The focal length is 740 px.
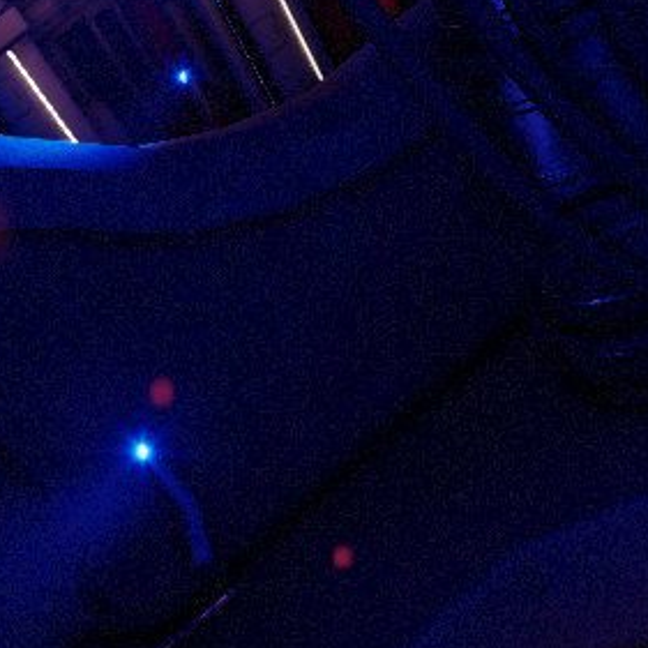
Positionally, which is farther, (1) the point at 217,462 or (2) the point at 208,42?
(2) the point at 208,42

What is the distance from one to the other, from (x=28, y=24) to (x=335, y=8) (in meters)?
6.43

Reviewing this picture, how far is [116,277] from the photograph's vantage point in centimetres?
795

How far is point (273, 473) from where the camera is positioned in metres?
9.38

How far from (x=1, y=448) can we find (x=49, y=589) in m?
1.92

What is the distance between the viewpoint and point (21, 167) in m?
7.04

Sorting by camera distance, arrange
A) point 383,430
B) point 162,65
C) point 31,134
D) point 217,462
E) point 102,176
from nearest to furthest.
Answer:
point 102,176, point 217,462, point 383,430, point 31,134, point 162,65

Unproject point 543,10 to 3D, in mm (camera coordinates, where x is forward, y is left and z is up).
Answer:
(6442, -1620, 2262)

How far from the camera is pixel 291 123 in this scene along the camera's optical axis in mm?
8470

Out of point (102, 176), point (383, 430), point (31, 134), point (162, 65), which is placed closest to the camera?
point (102, 176)

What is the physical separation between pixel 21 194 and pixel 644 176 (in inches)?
210

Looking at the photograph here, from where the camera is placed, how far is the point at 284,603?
27.6 feet

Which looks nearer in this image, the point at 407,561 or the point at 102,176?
the point at 102,176

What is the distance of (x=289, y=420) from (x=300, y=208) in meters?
2.53

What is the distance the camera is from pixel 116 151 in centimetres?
767

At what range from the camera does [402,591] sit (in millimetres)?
7720

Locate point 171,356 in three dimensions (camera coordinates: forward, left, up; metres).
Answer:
(8.41, 1.76, -0.42)

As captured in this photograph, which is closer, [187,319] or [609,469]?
[609,469]

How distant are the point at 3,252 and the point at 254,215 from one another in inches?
102

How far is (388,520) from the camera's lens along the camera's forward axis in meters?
8.73

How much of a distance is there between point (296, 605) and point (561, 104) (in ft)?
18.8

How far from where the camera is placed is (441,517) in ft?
27.4

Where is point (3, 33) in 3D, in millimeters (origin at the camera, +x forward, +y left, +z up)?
(13065, 5329, 4582)
